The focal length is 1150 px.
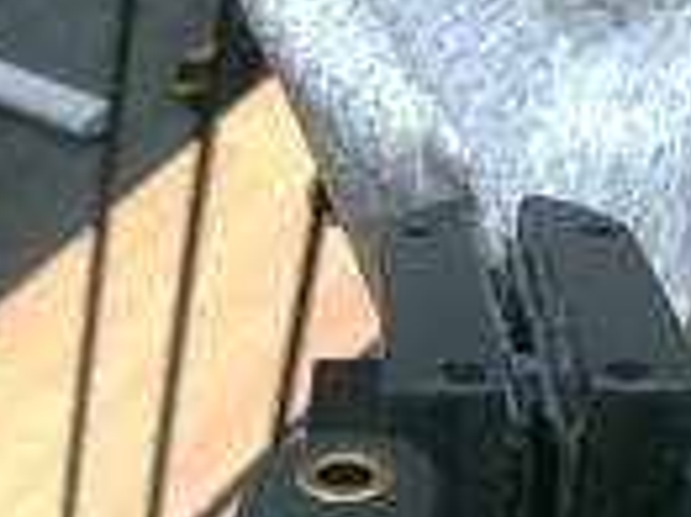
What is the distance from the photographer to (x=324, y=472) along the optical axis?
7.8cm

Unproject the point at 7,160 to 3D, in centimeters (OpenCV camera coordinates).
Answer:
(-46.2, -13.2, 160.9)

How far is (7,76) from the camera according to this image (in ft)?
5.58

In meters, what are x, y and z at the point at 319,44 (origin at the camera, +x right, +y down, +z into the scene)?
(-0.003, -0.027, 0.146)

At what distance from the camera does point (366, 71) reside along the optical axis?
14.2 cm

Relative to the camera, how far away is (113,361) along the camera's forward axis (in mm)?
399

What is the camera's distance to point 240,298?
415 millimetres

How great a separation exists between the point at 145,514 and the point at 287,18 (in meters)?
0.23

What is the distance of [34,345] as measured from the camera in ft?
1.35

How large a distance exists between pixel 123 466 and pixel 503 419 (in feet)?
0.97

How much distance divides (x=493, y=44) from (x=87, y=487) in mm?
240

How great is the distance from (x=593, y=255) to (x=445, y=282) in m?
0.02

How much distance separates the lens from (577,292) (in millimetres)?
99

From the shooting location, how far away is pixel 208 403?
0.38 metres

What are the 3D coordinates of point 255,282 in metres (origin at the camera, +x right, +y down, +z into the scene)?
(-0.032, 0.009, 0.419)

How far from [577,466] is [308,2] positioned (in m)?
0.08

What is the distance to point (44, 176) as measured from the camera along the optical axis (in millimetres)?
1572
